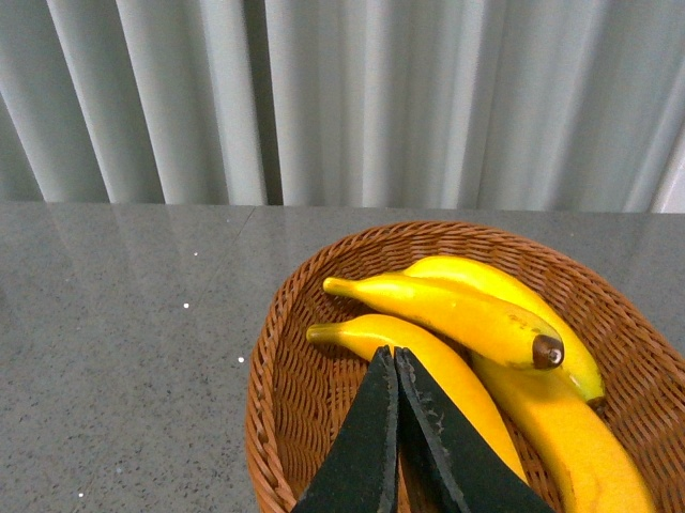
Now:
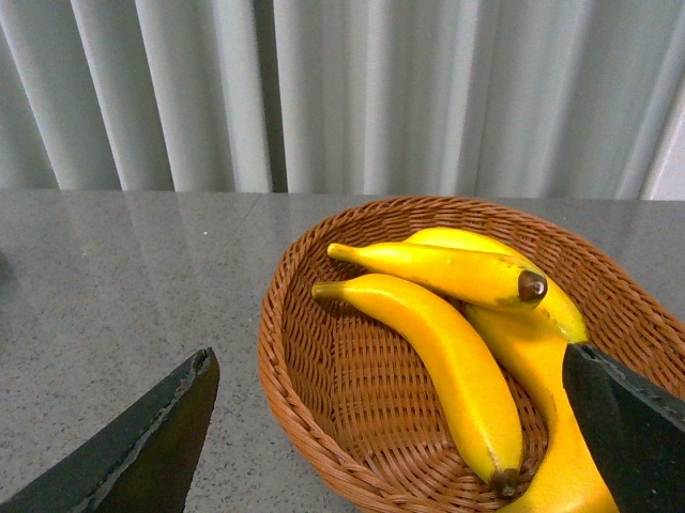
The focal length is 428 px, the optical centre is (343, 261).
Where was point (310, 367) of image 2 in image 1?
[304, 428]
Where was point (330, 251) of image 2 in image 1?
[326, 287]
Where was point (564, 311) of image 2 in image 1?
[578, 361]
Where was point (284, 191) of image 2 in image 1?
[279, 204]
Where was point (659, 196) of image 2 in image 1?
[672, 207]
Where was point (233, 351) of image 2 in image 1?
[223, 398]
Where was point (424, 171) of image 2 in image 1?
[425, 181]
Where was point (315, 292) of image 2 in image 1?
[309, 336]
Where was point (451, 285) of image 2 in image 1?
[456, 332]
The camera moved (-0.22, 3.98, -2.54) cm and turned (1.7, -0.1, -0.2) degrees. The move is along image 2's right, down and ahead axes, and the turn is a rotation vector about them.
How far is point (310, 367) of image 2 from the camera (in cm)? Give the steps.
Match in image 1: (304, 428)
Lens distortion: small
Without the rotation = (304, 428) rotated by (-1.7, 0.1, 0.2) degrees = (304, 443)
Shift in y = 443 − 367 = 76 px
Pixels from centre = 443 − 261 = 182 px
Depth = (focal length × move down − pixels from centre × move ahead) ÷ shift = (428 × 3.98 − 182 × (-2.54)) ÷ 76 = (1703.44 − (-462.28)) ÷ 76 = 2165.72 ÷ 76 = 28.5 cm
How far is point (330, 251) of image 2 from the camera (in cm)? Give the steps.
Match in image 1: (326, 287)
Lens distortion: small
Without the rotation = (326, 287) rotated by (-1.7, 0.1, 0.2) degrees = (327, 300)
Shift in y = 300 − 251 = 49 px
Pixels from centre = 300 − 261 = 39 px
Depth = (focal length × move down − pixels from centre × move ahead) ÷ shift = (428 × 3.98 − 39 × (-2.54)) ÷ 49 = (1703.44 − (-99.06)) ÷ 49 = 1802.5 ÷ 49 = 36.8 cm
